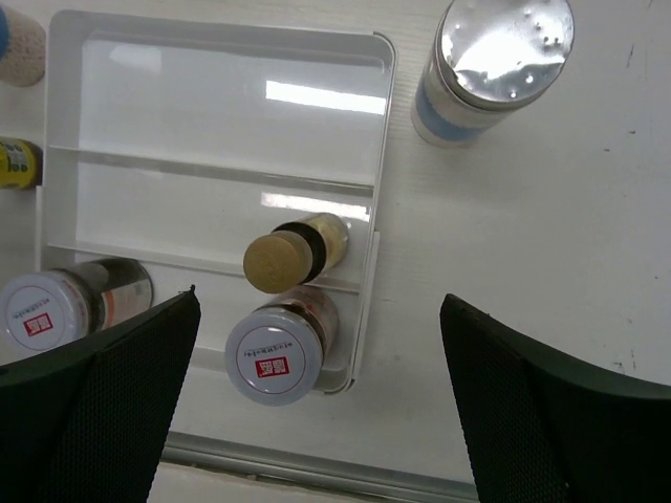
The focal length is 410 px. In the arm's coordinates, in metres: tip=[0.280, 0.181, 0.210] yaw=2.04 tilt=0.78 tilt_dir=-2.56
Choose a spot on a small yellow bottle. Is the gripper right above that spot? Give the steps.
Small yellow bottle: at (19, 154)
Going straight down, the gripper lands at: (355, 251)
Error right in the image ~ -0.276 m
Error up in the image ~ 0.078 m
Image right, in the arm's axes = (cos(yaw), sin(yaw)) = (cos(2.04), sin(2.04)) = (-0.452, 0.892)
Image up, in the arm's axes = (-sin(yaw), cos(yaw)) = (-0.892, -0.452)
Move = error right * image right + error up * image up = -0.276 * (-0.452, 0.892) + 0.078 * (-0.892, -0.452) = (0.055, -0.281) m
New position = tip + move = (0.280, 0.181) + (0.055, -0.281) = (0.335, -0.100) m
Distance to move = sqrt(0.055**2 + (-0.281)**2) = 0.286 m
Lined up (within 0.02 m)? 0.286 >= 0.02, so no
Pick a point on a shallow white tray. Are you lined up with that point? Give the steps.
Shallow white tray: at (196, 135)
Going straight down, the gripper lands at: (355, 251)
Error right in the image ~ -0.134 m
Error up in the image ~ 0.095 m
Image right, in the arm's axes = (cos(yaw), sin(yaw)) = (cos(2.04), sin(2.04)) = (-0.452, 0.892)
Image up, in the arm's axes = (-sin(yaw), cos(yaw)) = (-0.892, -0.452)
Move = error right * image right + error up * image up = -0.134 * (-0.452, 0.892) + 0.095 * (-0.892, -0.452) = (-0.024, -0.162) m
New position = tip + move = (0.280, 0.181) + (-0.024, -0.162) = (0.256, 0.019) m
Distance to move = sqrt((-0.024)**2 + (-0.162)**2) = 0.164 m
Lined up (within 0.02 m)? 0.164 >= 0.02, so no
